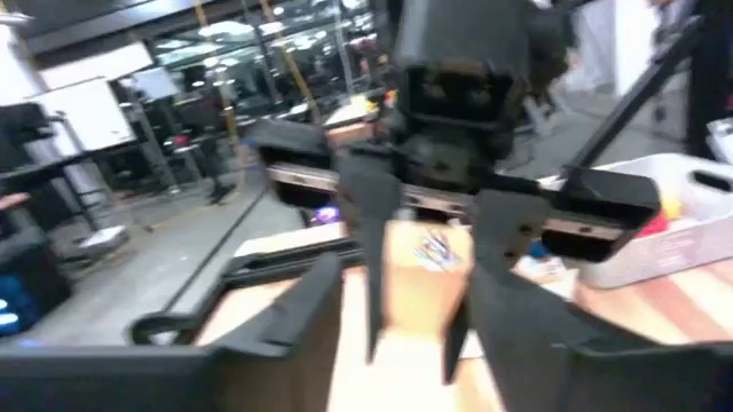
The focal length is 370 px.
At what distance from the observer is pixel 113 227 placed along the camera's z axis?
4.037 meters

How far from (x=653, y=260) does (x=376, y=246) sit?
0.368m

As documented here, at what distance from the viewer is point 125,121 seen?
408.1cm

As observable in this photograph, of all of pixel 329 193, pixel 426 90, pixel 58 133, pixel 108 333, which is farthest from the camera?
pixel 58 133

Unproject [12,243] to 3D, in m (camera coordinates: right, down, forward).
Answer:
(-2.712, 0.253, 2.781)

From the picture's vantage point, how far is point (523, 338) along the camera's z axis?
0.073m

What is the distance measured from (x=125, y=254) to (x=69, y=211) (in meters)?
1.140

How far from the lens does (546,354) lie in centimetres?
6.6

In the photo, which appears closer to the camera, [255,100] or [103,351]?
[103,351]

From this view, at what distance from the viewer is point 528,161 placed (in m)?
2.778

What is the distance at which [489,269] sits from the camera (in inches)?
3.65

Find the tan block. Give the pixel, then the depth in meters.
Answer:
[426, 269], 0.120 meters

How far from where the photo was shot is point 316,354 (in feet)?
0.239

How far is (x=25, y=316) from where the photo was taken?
2666 mm

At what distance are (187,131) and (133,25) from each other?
140.6 centimetres

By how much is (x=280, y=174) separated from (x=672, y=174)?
0.519 metres

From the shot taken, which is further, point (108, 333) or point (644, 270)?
point (108, 333)

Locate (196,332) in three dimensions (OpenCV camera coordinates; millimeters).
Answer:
(-241, 171, 513)
